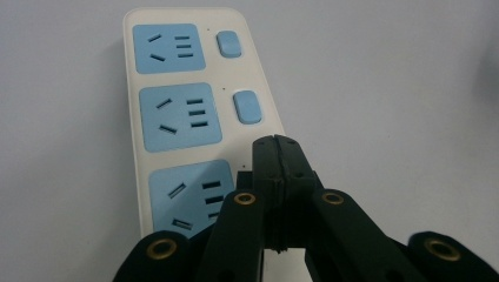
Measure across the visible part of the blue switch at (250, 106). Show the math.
Physical span: about 1.2 cm
Edge pixels: (237, 110), (259, 104)
Span in the image = sqrt((259 - 237)^2 + (110 - 104)^2) = 23 px
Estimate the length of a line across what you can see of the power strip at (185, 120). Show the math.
Physical span: about 7.0 cm
Edge pixels: (132, 125), (276, 112)
Span in the image = sqrt((276 - 132)^2 + (125 - 112)^2) = 145 px
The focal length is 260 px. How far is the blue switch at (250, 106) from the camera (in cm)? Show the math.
Distance from the camera = focal length * physical span / span in the image = 260 * 1.2 / 23 = 13.6 cm
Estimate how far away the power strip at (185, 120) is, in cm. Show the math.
Distance from the camera = focal length * physical span / span in the image = 260 * 7.0 / 145 = 12.6 cm
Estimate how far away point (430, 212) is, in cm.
16.0
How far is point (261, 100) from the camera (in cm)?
13.4
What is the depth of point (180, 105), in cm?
12.1
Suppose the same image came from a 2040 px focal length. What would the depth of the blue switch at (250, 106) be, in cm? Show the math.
Distance from the camera = focal length * physical span / span in the image = 2040 * 1.2 / 23 = 106.4 cm
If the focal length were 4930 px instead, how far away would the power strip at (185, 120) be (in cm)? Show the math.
Distance from the camera = focal length * physical span / span in the image = 4930 * 7.0 / 145 = 238.0 cm
